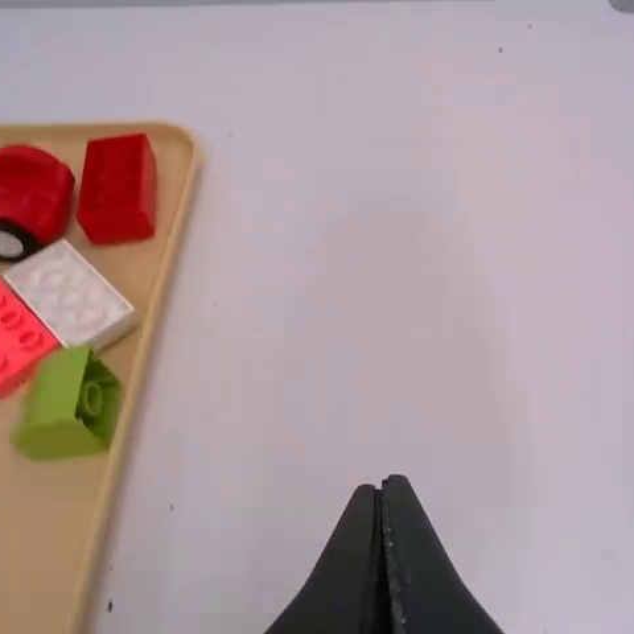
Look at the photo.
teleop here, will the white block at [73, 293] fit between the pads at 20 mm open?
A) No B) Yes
A)

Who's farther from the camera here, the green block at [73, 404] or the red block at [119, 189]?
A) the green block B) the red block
B)

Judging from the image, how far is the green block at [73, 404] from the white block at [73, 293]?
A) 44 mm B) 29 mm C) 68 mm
C)

